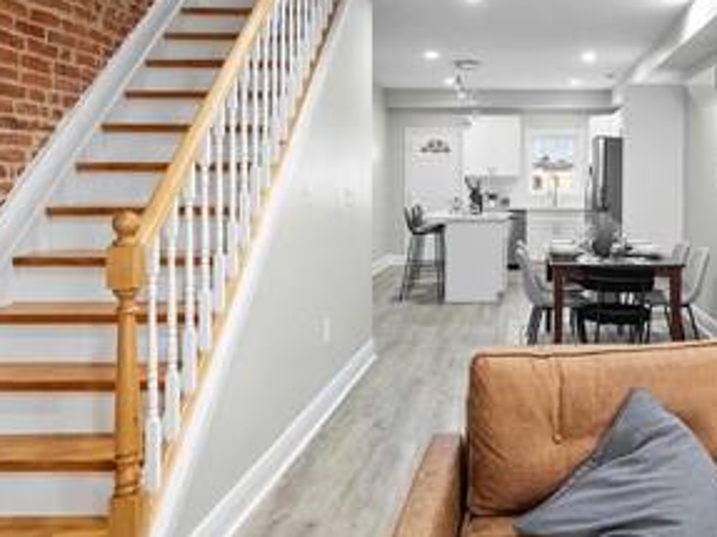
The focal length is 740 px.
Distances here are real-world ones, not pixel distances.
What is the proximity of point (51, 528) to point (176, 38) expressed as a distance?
2800 millimetres

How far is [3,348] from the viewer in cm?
326

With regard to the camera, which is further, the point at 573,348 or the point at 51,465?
the point at 51,465

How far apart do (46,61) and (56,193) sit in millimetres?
590

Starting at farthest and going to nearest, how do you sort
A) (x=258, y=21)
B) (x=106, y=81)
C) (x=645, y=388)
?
(x=106, y=81), (x=258, y=21), (x=645, y=388)

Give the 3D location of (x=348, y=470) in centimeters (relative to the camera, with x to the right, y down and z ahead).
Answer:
(-1, 89, 352)

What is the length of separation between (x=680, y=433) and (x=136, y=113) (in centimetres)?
333

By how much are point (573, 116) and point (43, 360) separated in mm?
8873

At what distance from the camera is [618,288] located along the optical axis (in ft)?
17.5

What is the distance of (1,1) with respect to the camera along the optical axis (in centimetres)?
332

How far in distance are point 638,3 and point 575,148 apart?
551 cm

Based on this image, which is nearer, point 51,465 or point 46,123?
point 51,465

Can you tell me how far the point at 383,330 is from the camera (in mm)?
6570

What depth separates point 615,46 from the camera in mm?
6919

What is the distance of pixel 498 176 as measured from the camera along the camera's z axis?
10.7 metres

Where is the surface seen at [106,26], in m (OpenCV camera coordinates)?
(-1.23, -1.25, 4.09)

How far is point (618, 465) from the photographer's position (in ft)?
5.62

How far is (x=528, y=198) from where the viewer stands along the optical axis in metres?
10.8

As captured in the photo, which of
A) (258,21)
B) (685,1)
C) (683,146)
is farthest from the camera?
(683,146)

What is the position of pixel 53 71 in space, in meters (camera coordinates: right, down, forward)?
(-1.33, -0.91, 3.71)

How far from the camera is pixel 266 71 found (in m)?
3.56

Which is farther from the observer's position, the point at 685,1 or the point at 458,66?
the point at 458,66

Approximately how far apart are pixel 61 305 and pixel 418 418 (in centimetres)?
184
